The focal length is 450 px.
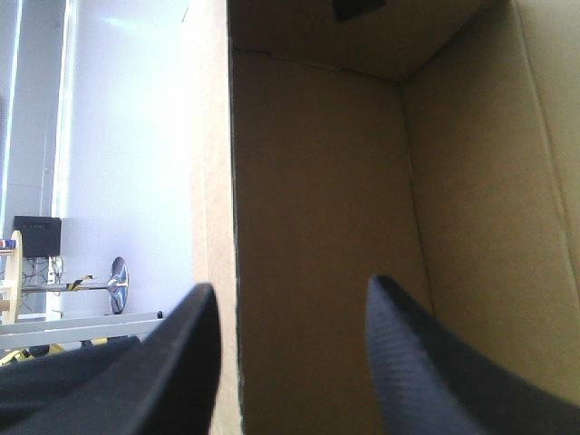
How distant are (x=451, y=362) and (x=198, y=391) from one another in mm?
53

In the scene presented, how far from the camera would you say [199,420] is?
9.8cm

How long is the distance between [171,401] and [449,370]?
47mm

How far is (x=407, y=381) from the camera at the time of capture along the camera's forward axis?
8.6cm

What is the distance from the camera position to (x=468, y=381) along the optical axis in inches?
2.79

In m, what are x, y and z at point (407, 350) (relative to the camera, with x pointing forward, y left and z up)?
(0.085, -0.023, -0.029)

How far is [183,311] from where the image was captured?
0.324 feet

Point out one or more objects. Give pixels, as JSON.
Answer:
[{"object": "box", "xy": [318, 181]}]

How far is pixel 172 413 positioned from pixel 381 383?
0.164ft

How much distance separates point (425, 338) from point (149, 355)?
0.051 metres

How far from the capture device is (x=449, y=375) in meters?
0.073

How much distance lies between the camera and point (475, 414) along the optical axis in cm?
6.1

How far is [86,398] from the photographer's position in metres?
0.070

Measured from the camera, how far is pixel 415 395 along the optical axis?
0.265 ft

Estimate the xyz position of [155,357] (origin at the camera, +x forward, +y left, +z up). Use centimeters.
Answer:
(8.1, 2.4, -2.9)
